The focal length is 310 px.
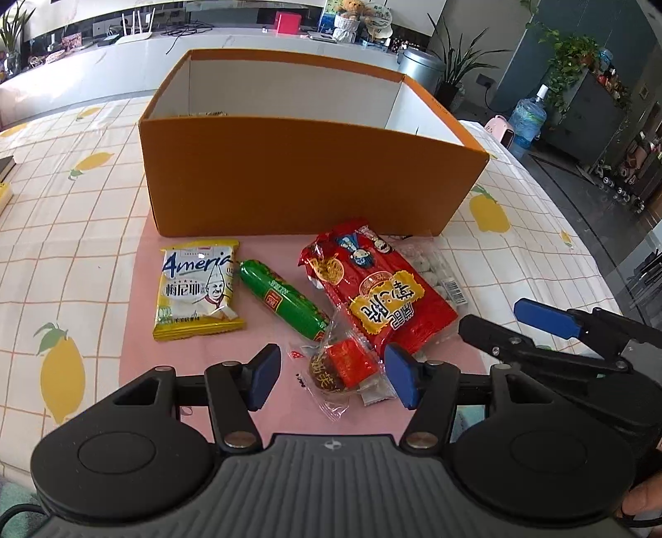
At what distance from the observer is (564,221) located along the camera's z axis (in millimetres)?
479

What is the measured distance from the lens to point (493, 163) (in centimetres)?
51.8

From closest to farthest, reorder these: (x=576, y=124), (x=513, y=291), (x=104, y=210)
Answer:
(x=104, y=210) → (x=513, y=291) → (x=576, y=124)

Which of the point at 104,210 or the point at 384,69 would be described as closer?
the point at 104,210

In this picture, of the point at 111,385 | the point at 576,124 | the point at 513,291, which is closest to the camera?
the point at 111,385

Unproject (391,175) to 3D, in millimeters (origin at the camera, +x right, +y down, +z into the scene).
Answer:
(48, -86, 244)

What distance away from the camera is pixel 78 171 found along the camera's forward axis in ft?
0.871

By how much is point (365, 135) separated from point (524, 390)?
0.195 meters

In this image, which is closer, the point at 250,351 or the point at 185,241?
the point at 250,351

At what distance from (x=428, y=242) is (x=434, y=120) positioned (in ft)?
0.476

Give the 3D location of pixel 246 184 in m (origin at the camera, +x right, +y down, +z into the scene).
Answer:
(-0.067, -0.074, 0.224)

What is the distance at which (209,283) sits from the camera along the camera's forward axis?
8.36 inches

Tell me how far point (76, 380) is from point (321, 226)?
244mm

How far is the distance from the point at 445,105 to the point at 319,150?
6.873 feet

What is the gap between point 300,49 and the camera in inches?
51.57

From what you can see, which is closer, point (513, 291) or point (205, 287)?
point (205, 287)

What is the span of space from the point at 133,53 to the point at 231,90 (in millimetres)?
1448

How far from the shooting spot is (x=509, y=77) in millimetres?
1841

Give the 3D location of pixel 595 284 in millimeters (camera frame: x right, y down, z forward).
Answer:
(434, 9, 374)

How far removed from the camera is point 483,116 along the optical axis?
2.094 m

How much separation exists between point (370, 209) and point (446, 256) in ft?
0.343

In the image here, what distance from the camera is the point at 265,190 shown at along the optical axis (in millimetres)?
233

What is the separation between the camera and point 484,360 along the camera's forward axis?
24.1 cm
